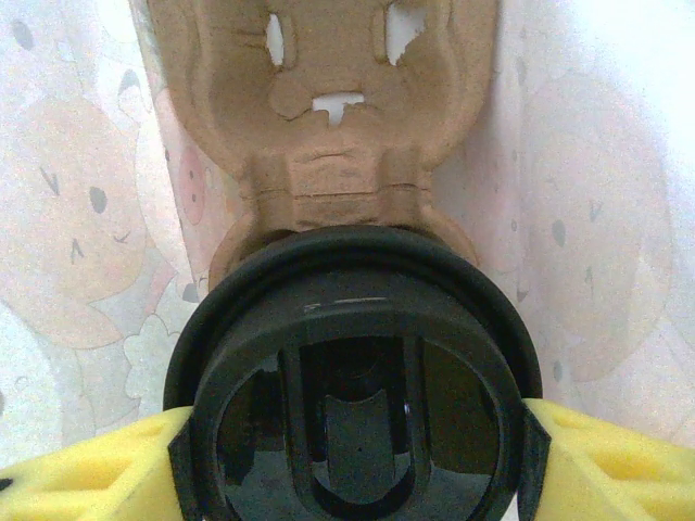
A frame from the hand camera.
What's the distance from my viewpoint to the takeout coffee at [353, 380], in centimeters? 8.1 centimeters.
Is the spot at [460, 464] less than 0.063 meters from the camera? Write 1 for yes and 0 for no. 0
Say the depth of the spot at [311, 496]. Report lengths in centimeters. 8.2 centimeters.
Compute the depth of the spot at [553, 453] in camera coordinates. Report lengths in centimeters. 7.3 centimeters.
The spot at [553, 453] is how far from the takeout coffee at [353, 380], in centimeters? 3.7 centimeters.
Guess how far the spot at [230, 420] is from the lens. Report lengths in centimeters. 7.8 centimeters.
